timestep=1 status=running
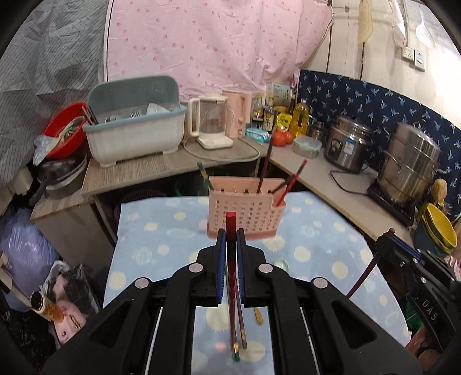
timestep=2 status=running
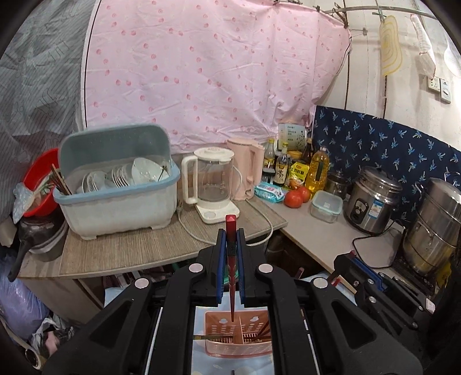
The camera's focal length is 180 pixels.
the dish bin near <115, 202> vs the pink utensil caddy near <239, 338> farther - The dish bin.
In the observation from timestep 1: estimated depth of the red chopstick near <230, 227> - 118 mm.
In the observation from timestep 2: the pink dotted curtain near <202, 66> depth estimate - 591 mm.
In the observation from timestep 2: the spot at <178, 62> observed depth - 535 mm.
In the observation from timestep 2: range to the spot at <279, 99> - 888 mm.
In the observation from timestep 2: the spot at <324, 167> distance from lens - 797 mm.
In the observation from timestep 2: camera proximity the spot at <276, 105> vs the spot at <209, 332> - The spot at <209, 332>.
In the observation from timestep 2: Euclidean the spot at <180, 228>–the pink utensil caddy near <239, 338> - 394 mm.
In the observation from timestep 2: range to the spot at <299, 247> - 725 mm.
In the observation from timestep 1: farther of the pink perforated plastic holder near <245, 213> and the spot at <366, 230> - The spot at <366, 230>.
